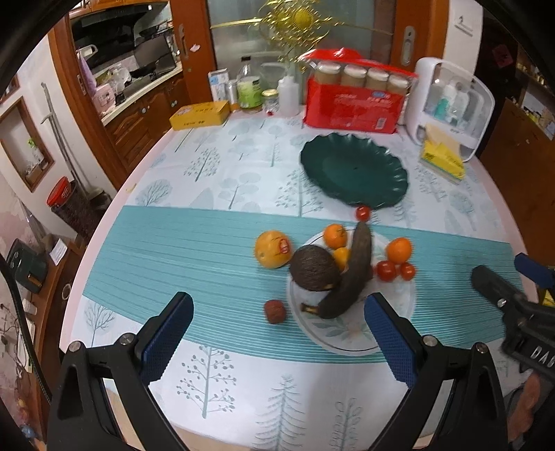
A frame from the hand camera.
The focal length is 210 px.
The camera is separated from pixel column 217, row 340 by 25.4 centimetres.
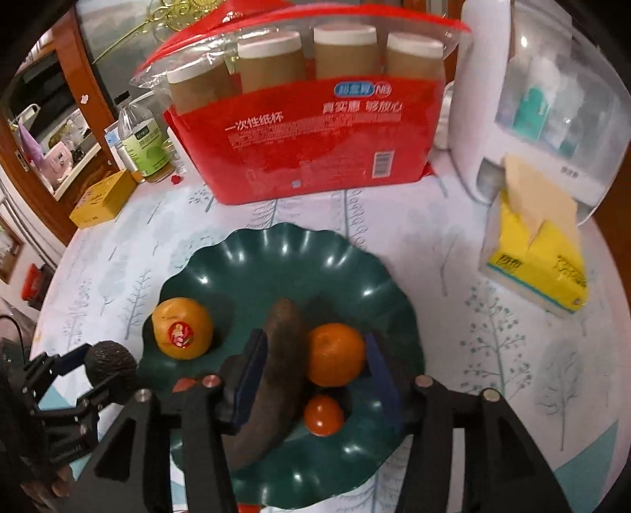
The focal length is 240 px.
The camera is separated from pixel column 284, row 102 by 16.7 centimetres.
